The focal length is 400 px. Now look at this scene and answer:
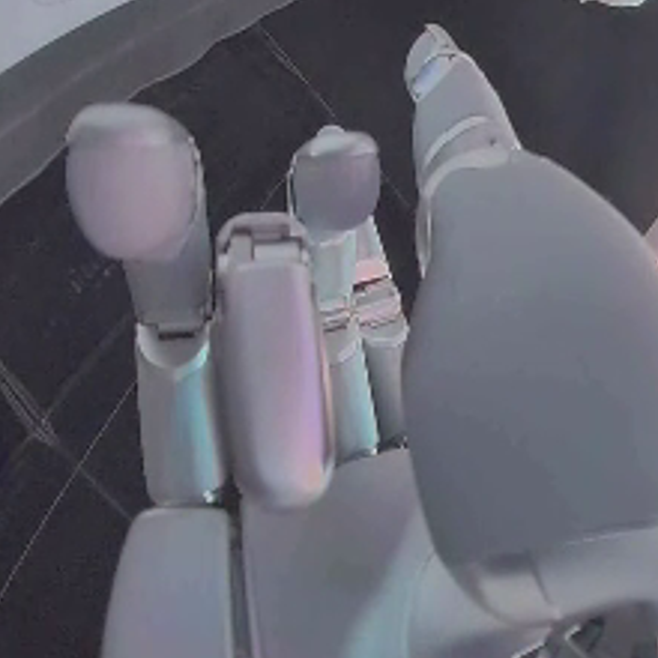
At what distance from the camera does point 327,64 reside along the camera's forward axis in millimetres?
845

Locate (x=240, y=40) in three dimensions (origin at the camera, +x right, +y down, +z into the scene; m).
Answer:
(-0.210, -0.463, 0.755)

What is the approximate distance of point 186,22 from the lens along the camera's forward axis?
1.018 ft

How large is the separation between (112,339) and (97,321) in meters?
0.037

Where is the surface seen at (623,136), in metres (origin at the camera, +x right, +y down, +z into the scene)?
(0.829, -0.418, 0.867)

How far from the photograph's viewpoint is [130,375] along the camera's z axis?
2.369 ft

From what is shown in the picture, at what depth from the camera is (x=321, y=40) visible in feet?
2.707

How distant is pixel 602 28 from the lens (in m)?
0.735

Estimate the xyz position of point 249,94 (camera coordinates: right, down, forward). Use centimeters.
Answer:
(-17.9, -37.2, 77.4)

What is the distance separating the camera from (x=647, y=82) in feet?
2.553

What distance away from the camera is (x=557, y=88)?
0.834 meters

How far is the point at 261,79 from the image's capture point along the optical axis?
30.53 inches

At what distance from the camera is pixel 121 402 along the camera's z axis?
71.0 cm
